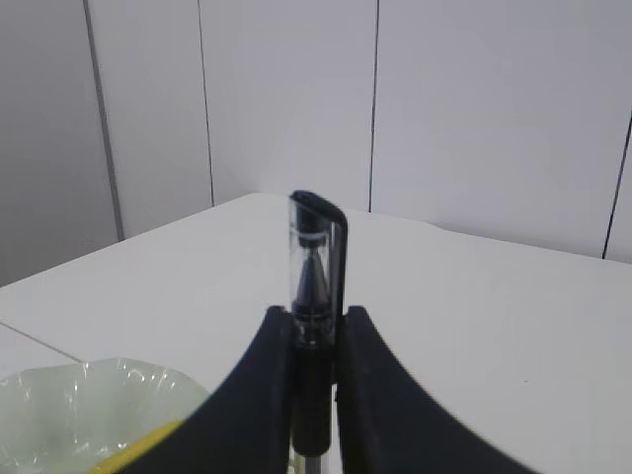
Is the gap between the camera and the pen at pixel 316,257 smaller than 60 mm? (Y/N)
N

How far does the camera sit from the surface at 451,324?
It's about 57 cm away.

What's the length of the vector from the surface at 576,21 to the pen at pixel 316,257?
The distance is about 76 cm.

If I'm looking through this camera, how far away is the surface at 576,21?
That's 70 cm.

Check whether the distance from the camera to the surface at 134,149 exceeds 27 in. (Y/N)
Y

